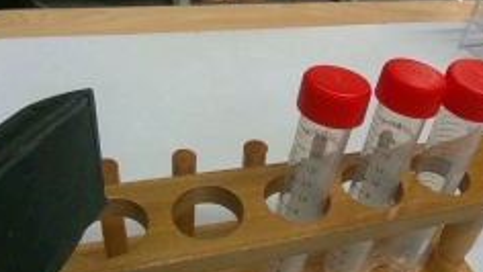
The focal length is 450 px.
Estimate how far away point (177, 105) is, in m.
0.321
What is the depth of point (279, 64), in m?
0.385
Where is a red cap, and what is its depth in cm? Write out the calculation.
Location: (334, 88)
Endpoints: (301, 89), (367, 105)
Size in pixels = sqrt((367 - 301)**2 + (105 - 89)**2) = 68 px
Actual size ~ 1.9 cm
Depth = focal length * actual size / size in pixels = 450 * 1.9 / 68 = 12.6 cm
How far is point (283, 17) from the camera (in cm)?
50.5
